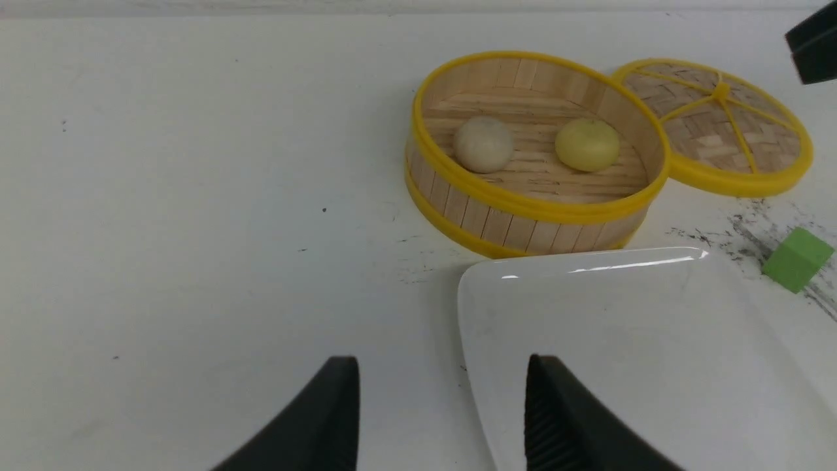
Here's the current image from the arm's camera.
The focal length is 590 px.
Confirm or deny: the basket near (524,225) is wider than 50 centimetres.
No
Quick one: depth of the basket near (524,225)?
45.1 centimetres
